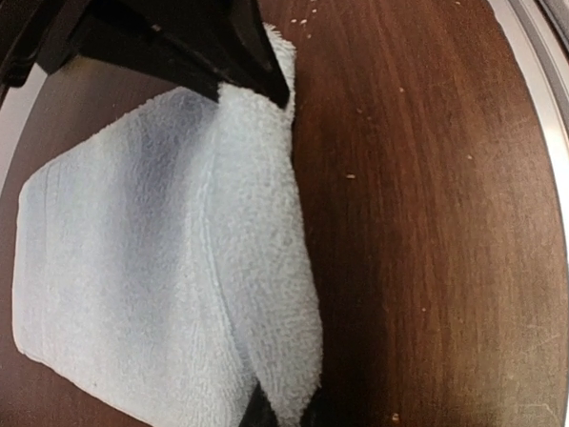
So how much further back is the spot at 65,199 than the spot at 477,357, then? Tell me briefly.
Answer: Roughly 12.6cm.
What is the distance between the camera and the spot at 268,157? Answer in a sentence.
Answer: I'd say 10.0cm.
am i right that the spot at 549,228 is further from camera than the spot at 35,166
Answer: No.
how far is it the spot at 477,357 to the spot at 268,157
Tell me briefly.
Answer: roughly 9.0cm
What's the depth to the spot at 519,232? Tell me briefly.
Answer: Looks like 8.1cm.
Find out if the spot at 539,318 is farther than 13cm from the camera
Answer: No.
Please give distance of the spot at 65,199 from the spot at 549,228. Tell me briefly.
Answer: About 27.8cm apart.
